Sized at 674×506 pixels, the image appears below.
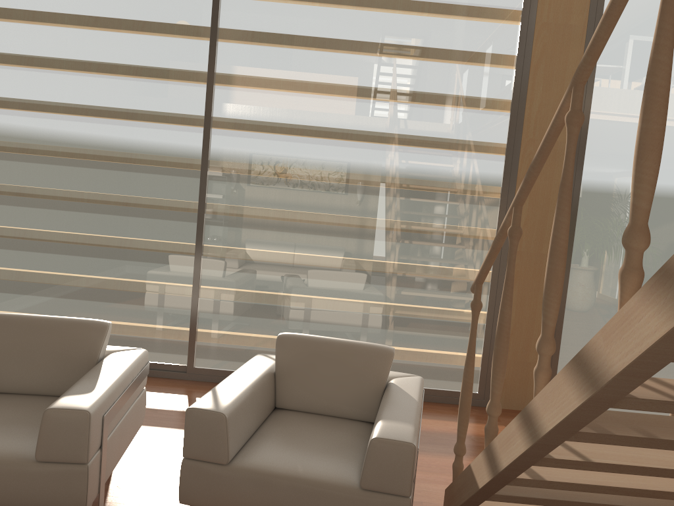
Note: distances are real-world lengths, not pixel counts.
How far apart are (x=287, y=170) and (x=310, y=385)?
72.7 inches

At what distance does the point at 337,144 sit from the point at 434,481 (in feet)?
7.54

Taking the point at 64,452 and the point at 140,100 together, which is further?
the point at 140,100

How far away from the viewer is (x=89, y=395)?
7.37 ft

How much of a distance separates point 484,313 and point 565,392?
2.84m

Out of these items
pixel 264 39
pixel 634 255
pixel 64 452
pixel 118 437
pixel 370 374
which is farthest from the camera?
pixel 264 39

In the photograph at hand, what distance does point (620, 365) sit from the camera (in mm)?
1186

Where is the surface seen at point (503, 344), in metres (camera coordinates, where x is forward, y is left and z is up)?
(2.08, -0.60, -0.33)

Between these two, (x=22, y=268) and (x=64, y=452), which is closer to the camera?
(x=64, y=452)

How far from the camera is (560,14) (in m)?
4.05

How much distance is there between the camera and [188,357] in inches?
168

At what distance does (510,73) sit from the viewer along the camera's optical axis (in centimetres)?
408

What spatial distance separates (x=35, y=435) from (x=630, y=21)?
435 cm

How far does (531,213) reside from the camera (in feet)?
13.7

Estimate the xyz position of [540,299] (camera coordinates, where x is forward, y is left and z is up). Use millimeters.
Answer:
(4225, -1475, -336)

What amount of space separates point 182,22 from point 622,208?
11.1 ft

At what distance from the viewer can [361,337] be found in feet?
14.0

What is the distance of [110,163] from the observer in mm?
4175

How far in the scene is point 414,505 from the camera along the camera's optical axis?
2.79 m

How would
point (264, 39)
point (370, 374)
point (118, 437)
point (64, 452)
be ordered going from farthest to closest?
point (264, 39), point (370, 374), point (118, 437), point (64, 452)

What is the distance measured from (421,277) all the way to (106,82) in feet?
8.64

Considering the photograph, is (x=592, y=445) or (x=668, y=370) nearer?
(x=592, y=445)

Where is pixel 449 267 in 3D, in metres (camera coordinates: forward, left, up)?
(4.21, -0.81, -0.10)
